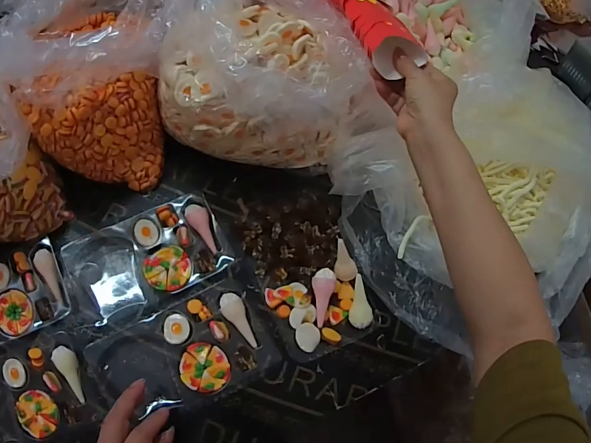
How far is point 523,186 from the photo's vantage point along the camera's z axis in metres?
0.503

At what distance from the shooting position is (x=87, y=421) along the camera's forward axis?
364 mm

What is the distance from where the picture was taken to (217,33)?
1.265 feet

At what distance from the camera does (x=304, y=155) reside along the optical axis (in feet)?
1.766

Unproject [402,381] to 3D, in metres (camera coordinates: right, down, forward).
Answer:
(0.227, 0.339, 0.787)

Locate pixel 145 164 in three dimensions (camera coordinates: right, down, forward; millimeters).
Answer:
(-195, -72, 498)

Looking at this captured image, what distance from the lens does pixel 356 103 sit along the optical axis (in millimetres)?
524

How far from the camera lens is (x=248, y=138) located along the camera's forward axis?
48.4 cm

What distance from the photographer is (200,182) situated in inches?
20.99

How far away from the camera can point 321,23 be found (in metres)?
0.453

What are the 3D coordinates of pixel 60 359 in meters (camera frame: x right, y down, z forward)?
(-0.261, 0.163, 0.382)

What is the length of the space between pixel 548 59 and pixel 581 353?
0.709m

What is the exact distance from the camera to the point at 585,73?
0.723 metres

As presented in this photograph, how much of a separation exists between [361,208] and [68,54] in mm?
400

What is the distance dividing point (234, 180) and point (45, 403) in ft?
1.242
